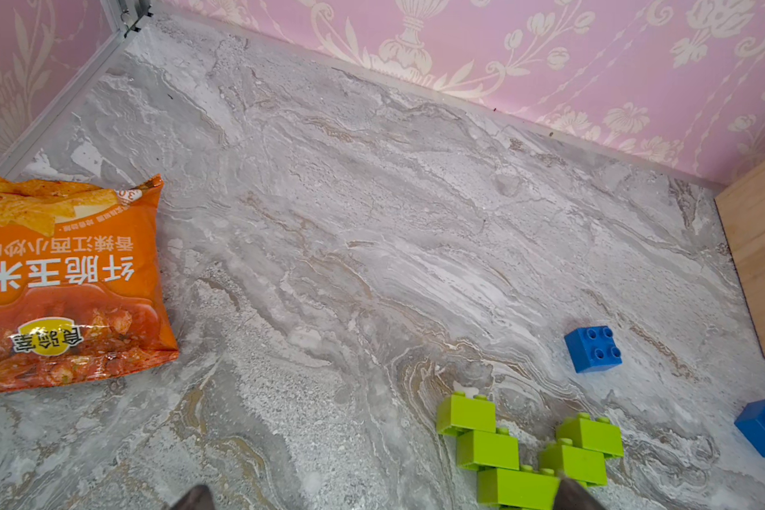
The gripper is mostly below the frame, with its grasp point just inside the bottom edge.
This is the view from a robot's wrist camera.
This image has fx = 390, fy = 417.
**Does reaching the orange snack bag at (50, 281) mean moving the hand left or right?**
left

